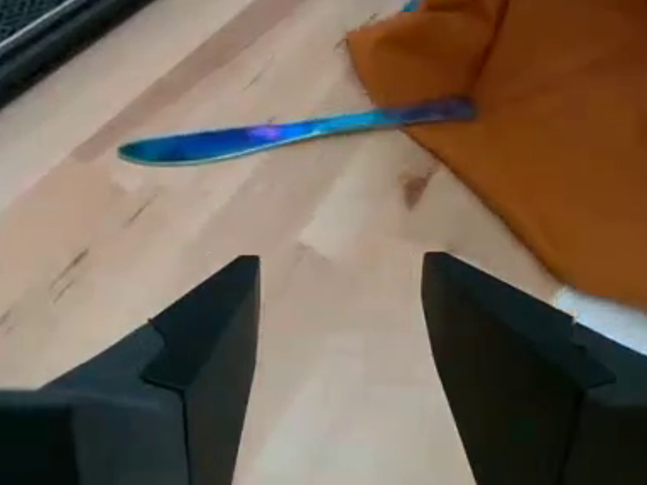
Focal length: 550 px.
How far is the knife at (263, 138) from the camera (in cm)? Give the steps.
Actual size: about 22.1 cm
Edge pixels: (122, 157), (474, 110)
Size in pixels = sqrt((474 - 122)^2 + (157 - 110)^2) = 355 px
Depth = focal length * actual size / size in pixels = 550 * 22.1 / 355 = 34.2 cm
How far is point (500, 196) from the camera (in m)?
0.33
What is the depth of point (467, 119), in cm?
35.4
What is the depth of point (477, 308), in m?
0.08
